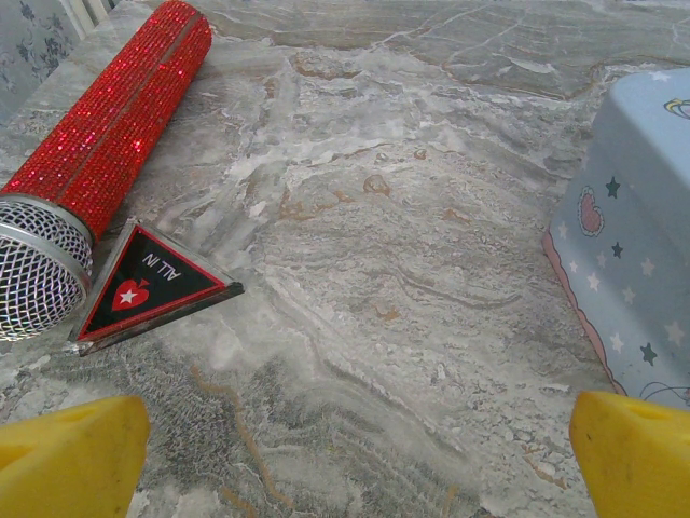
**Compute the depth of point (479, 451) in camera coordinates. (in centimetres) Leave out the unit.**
14.0

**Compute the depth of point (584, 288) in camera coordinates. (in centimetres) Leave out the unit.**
16.2

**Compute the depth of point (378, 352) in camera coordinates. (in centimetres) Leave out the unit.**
16.2

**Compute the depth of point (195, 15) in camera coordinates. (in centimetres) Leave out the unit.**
27.1

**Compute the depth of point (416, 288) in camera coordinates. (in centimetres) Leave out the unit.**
18.0

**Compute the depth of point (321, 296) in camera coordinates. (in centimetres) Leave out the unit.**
17.9

